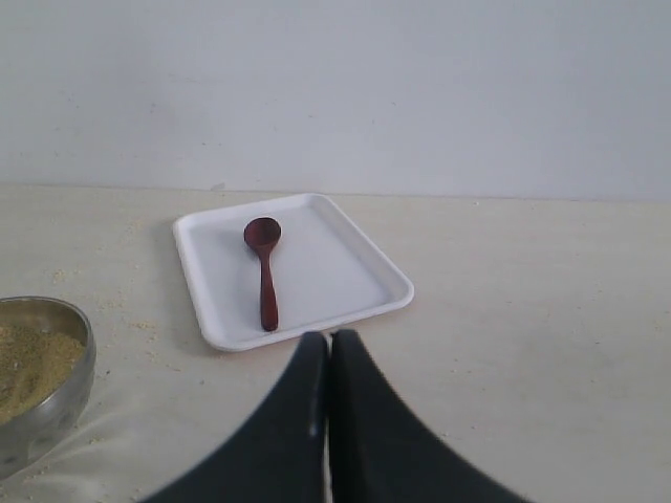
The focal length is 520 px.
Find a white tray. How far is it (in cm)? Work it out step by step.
Location: (340, 268)
Opposite edges: (189, 289), (372, 243)
Apparent span = √((372 − 189)² + (289 − 243)²) = 189 px
Physical span ≈ 19.5 cm
Depth = focal length × physical span / apparent span = 520 × 19.5 / 189 = 53.7 cm
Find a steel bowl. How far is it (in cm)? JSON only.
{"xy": [59, 410], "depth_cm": 30.5}
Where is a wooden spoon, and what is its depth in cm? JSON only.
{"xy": [264, 274], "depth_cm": 51.2}
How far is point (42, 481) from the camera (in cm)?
32.3
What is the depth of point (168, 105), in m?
0.657
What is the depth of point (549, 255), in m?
0.555
